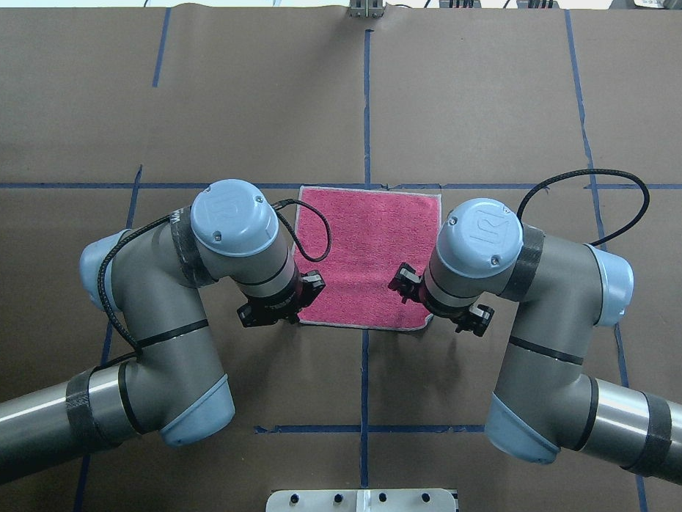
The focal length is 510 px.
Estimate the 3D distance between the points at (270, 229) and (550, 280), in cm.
28.1
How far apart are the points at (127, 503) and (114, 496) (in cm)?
2.2
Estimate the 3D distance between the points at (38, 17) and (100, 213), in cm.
47.7
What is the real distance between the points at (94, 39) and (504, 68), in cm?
80.1
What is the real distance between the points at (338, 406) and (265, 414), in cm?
10.9
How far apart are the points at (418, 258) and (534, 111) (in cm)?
36.9
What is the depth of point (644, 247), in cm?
85.9
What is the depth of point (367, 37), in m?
1.012
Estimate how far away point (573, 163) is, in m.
0.926
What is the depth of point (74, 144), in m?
0.929
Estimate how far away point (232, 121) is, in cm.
94.0
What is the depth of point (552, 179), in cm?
89.1
